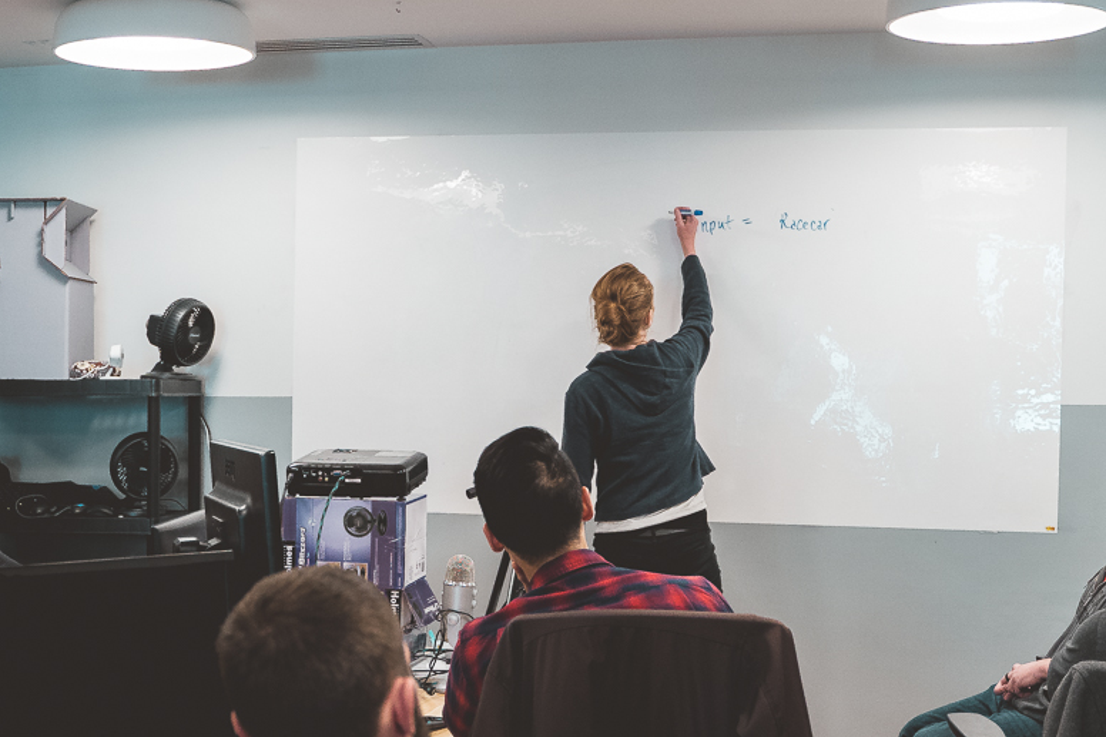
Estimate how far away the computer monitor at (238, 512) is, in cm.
315.8
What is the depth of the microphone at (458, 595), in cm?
383.0
